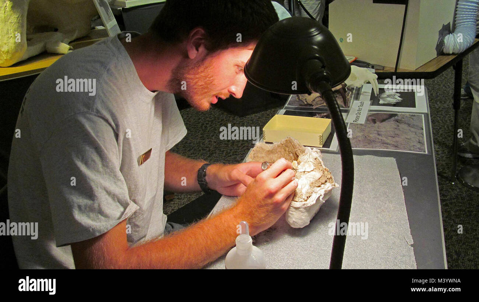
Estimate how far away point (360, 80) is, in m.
1.857
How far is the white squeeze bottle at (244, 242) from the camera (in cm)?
83.5
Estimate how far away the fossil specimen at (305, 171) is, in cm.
112.2
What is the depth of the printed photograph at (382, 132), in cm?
153.1
